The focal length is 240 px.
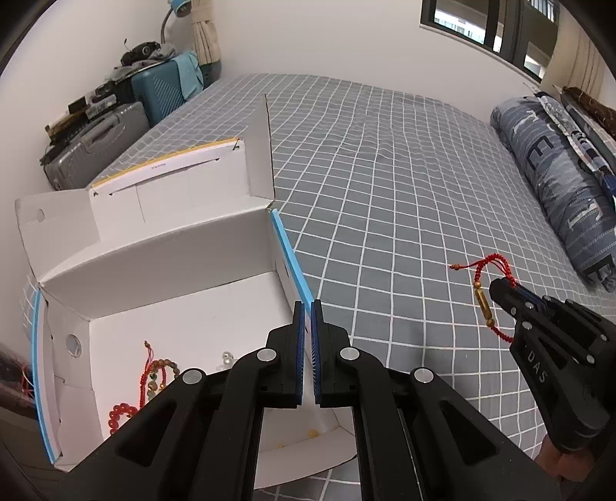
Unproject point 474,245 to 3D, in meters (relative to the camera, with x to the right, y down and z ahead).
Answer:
(0.332, -0.015, 0.382)

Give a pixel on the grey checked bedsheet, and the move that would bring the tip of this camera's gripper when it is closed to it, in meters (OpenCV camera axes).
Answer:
(385, 185), offset (0.172, -0.181, 0.350)

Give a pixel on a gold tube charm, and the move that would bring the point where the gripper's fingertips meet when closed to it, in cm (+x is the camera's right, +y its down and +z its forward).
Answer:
(483, 305), offset (15.1, 0.9, 2.6)

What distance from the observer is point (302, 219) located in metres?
0.39

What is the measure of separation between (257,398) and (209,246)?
204 millimetres

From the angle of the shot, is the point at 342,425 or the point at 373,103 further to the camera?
the point at 373,103

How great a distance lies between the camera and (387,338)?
10.68 inches

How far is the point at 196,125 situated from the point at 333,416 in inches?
33.87

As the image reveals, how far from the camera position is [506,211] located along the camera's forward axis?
474mm

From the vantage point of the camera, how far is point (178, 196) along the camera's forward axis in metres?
0.39

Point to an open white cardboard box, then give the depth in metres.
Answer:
(162, 247), 0.210 metres

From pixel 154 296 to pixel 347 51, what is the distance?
1.14 m

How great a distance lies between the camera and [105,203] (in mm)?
332

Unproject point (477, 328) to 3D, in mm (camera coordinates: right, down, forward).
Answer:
(257, 113, 273)

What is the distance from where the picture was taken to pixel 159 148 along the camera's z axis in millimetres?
569

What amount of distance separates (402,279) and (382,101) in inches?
32.40

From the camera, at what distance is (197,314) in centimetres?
27.7

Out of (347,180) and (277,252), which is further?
(347,180)

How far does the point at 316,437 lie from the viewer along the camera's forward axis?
0.20 meters

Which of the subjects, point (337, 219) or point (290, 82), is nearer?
point (337, 219)
